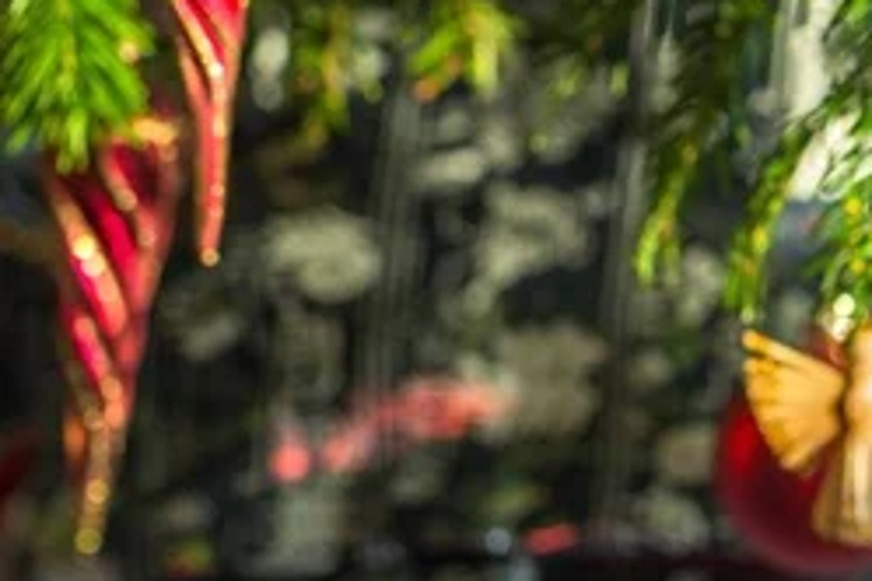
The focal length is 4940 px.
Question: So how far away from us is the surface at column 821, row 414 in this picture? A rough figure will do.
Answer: 128 cm

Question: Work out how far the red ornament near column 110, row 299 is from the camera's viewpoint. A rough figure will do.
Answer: 134 cm

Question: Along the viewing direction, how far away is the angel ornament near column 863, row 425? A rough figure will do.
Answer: 127 cm

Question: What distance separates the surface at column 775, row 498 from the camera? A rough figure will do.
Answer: 146 cm

